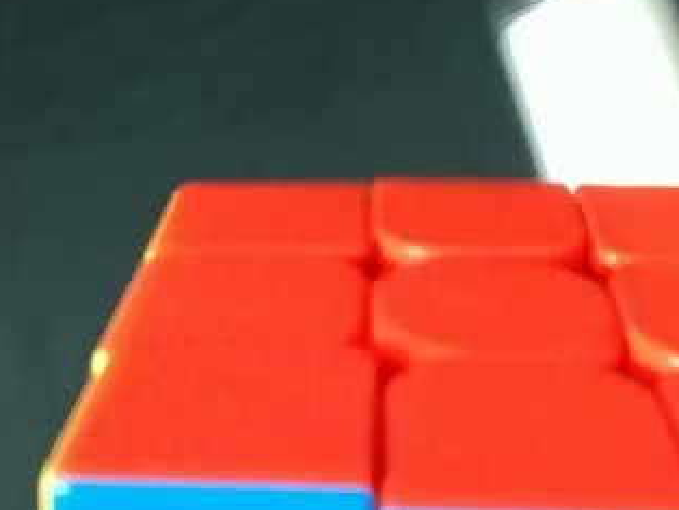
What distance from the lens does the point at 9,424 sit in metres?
0.44

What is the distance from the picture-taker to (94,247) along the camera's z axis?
17.43 inches

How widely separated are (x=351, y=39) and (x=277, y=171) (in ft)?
0.16

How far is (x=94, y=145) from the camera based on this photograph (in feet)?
1.46

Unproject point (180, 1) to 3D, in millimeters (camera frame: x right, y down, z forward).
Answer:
(-53, -85, 444)

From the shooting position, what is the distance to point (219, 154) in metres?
0.43

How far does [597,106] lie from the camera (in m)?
0.36

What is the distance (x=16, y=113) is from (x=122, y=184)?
0.152 feet

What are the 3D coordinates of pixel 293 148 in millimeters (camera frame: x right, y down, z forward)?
(-15, -35, 429)

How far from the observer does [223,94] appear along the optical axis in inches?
17.19

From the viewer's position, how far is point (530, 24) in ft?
1.22

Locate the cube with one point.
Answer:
(520, 463)

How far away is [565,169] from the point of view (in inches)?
14.66

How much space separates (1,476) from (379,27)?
193 millimetres

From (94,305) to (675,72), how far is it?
20.2 cm
